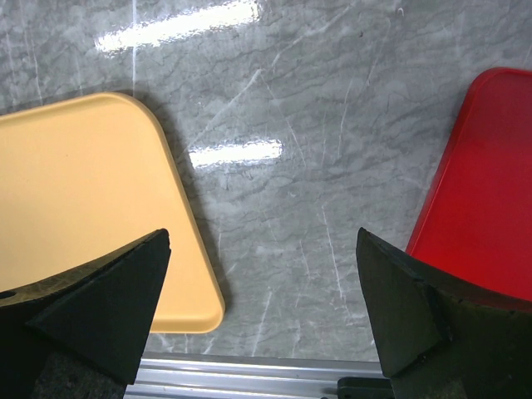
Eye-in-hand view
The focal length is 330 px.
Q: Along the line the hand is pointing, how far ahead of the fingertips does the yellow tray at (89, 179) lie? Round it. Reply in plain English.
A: The yellow tray at (89, 179) lies ahead of the gripper tips, along the gripper axis, by 0.10 m.
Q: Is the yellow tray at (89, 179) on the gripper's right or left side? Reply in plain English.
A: To grasp the yellow tray at (89, 179), the jaws have to slide left.
